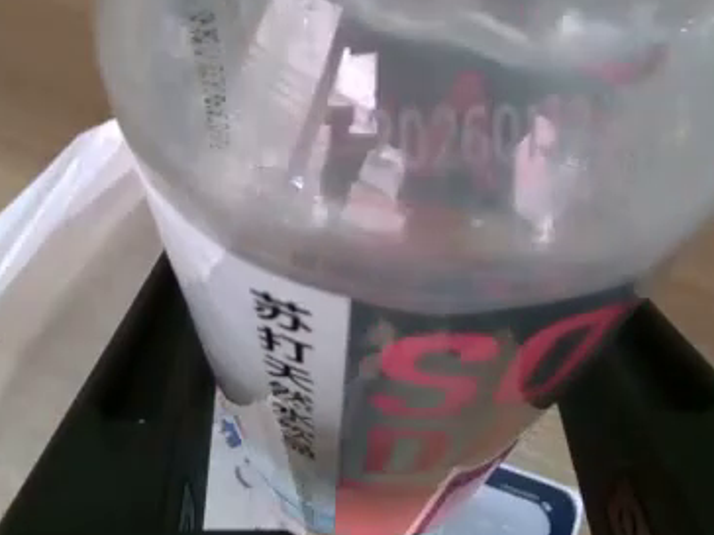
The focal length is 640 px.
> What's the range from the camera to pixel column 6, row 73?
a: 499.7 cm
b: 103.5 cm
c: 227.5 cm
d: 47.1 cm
d
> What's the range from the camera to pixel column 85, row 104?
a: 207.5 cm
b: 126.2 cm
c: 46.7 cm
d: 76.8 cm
c
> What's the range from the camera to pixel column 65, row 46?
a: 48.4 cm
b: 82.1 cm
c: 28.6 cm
a
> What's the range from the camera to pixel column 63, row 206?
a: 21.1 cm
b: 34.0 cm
b
